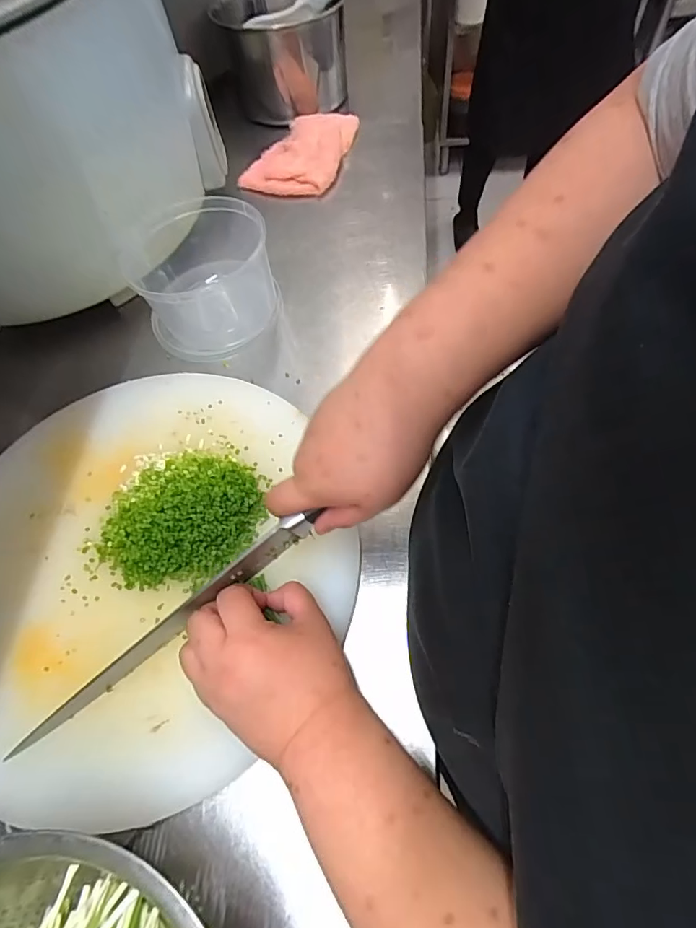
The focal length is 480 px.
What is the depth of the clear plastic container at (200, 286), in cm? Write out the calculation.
Edge pixels: (175, 208), (253, 340)
Real size ≈ 16.3 cm
Apparent size = sqrt((253 - 175)^2 + (340 - 208)^2) = 153 px
Depth = focal length * real size / apparent size = 480 * 16.3 / 153 = 51.1 cm
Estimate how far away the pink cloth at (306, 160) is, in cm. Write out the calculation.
Edge pixels: (352, 114), (271, 196)
Real size ≈ 15.9 cm
Apparent size = sqrt((352 - 271)^2 + (196 - 114)^2) = 115 px
Depth = focal length * real size / apparent size = 480 * 15.9 / 115 = 66.4 cm
